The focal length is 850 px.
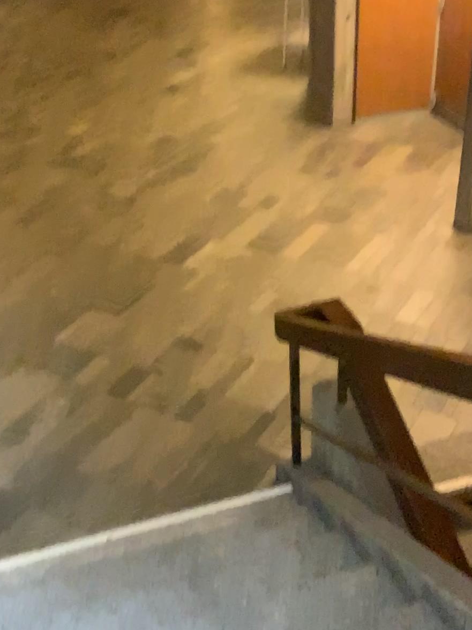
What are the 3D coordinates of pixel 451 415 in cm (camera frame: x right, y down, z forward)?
(120, 56, 478)

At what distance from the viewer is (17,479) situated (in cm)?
439

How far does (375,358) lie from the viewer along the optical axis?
274 centimetres

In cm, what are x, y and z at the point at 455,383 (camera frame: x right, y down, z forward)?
(61, 19, 238)

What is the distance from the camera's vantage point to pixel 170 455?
448 centimetres

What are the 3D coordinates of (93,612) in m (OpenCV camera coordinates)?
(-0.53, 1.11, 3.12)

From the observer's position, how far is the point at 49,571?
358cm

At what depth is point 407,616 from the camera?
2.71 metres

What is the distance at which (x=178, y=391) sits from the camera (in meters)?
4.96

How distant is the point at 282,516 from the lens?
3784 millimetres

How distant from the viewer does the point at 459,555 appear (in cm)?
331

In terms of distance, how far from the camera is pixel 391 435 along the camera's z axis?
323 centimetres
